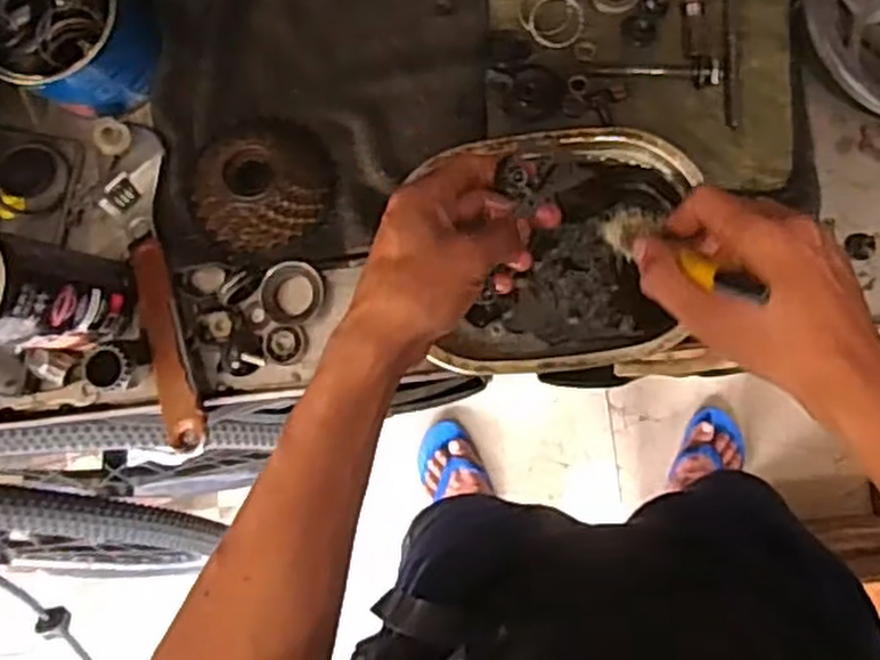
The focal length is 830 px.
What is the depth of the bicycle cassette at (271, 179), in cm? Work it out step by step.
Edges: (190, 186), (335, 186)
Actual span ≈ 10.1 cm
Span in pixels = 335 - 190 = 145 px
Distance = focal length * actual span / span in pixels = 830 * 10.1 / 145 = 57.8 cm
